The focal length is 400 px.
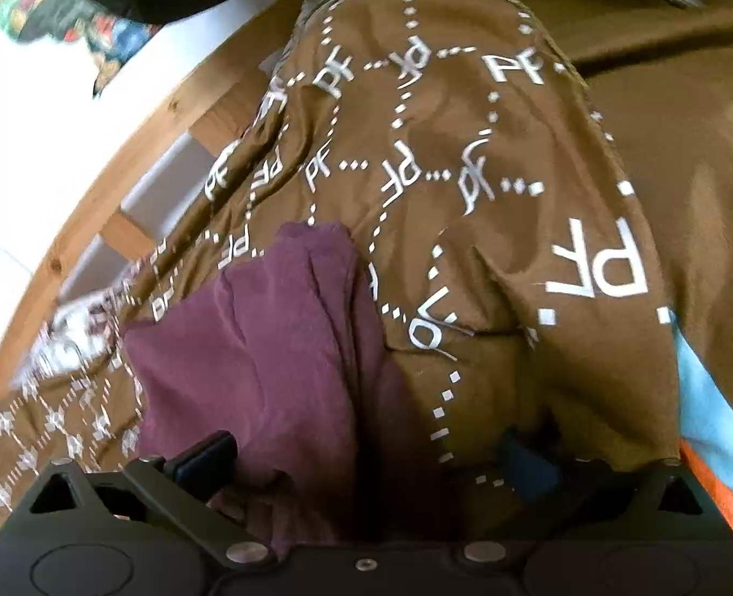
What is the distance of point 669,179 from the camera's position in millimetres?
96

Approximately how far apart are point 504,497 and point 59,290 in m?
0.639

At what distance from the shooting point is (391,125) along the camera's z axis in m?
0.224

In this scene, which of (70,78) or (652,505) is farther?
(70,78)

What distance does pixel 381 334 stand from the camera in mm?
194

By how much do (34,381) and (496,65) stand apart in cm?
65.6

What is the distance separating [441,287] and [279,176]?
19.8 centimetres

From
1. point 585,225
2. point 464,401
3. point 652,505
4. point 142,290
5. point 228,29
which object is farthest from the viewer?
point 228,29

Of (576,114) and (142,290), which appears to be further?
(142,290)

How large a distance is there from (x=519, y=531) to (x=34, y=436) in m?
0.614

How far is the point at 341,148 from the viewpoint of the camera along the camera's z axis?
259mm

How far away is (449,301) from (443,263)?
0.60 inches

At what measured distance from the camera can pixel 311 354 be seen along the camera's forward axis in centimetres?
17.4

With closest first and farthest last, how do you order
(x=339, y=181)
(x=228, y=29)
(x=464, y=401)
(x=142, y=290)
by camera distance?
(x=464, y=401) < (x=339, y=181) < (x=142, y=290) < (x=228, y=29)

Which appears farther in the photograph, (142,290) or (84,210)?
(84,210)

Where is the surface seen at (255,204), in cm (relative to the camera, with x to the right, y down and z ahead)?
(-9.0, -7.7, 31.6)

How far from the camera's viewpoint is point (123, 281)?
502mm

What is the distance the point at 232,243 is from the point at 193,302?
0.062m

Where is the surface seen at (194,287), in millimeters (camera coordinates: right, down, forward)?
(-146, -11, 323)

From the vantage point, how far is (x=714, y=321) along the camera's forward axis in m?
0.079

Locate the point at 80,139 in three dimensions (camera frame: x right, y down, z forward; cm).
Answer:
(-41.5, -24.5, 45.1)

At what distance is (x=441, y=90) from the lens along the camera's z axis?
0.643 ft

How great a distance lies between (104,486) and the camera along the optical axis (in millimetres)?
67
